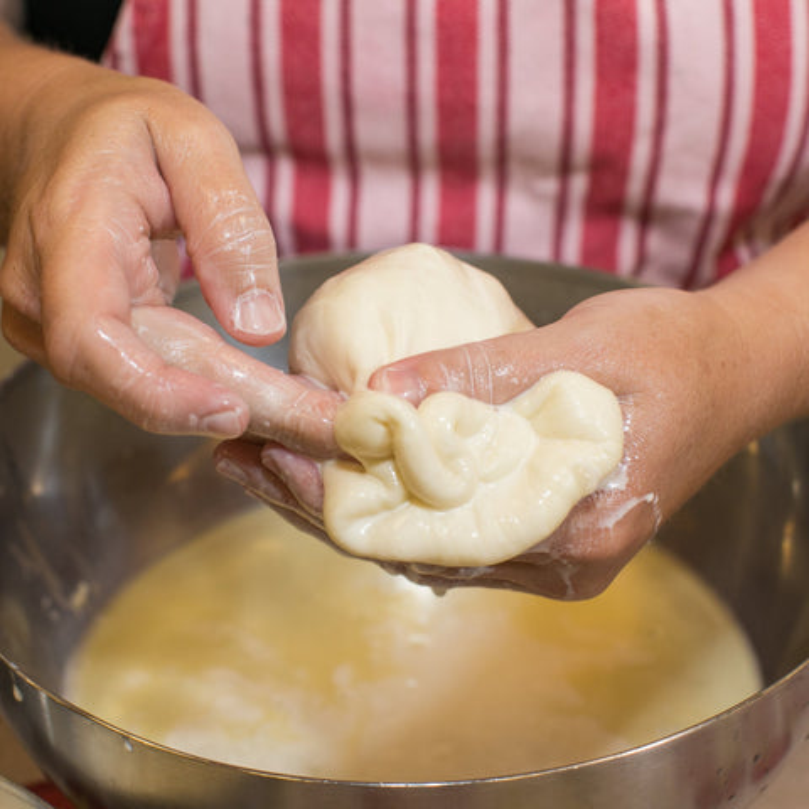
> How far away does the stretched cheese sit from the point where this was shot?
Roughly 48.6 cm.
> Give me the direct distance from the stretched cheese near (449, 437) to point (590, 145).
Straight line: 25.1 cm.
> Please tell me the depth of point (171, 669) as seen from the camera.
The depth is 65.5 cm.
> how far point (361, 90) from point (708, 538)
About 26.1 cm, straight-line.
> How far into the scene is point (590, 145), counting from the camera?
68.9 cm.
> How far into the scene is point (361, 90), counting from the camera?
I'd estimate 68.4 cm.
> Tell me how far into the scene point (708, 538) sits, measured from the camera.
Roughly 70.0 cm from the viewpoint.
